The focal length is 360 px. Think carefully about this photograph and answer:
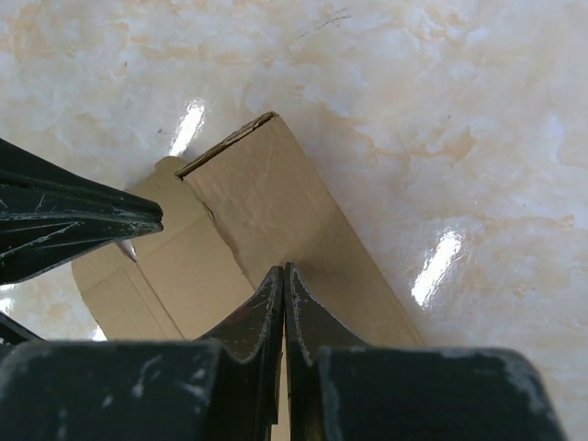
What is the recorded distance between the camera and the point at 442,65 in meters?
0.219

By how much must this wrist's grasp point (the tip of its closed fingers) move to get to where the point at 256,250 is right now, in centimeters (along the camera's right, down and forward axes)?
(-1.2, -0.9, 0.1)

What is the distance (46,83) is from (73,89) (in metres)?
0.024

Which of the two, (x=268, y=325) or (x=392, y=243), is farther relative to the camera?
(x=392, y=243)

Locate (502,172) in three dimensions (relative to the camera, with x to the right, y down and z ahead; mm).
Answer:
(128, -31, 219)

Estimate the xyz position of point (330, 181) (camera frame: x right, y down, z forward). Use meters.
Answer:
(0.024, -0.028, 0.238)

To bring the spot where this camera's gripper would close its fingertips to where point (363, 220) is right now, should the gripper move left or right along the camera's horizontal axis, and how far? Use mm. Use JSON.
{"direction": "right", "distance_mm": 49}

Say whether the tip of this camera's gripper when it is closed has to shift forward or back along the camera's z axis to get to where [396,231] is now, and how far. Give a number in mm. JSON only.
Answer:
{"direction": "forward", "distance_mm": 85}

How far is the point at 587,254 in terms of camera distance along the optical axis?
215 millimetres

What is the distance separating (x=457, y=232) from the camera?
22.7cm

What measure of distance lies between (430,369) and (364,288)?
0.119 meters

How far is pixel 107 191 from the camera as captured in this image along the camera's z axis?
0.549 ft

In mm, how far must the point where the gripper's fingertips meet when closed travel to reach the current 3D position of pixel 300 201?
30

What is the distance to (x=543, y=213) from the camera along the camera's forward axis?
0.217 metres

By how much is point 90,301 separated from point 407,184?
0.799ft

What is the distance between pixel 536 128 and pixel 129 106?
0.883 feet

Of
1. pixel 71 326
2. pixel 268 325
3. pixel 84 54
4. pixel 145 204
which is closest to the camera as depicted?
pixel 268 325

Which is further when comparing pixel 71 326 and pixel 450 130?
pixel 71 326

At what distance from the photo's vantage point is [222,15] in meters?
0.239

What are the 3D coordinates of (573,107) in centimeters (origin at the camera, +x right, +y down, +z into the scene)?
(16.4, -6.8, 20.9)

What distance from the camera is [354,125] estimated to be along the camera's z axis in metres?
0.232

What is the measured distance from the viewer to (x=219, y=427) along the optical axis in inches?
1.21

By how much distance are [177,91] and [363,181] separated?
14.3 cm

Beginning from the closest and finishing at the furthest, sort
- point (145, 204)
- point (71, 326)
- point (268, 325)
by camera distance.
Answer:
point (268, 325) → point (145, 204) → point (71, 326)

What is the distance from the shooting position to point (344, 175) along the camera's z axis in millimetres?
236

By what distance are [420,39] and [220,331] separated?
0.710ft
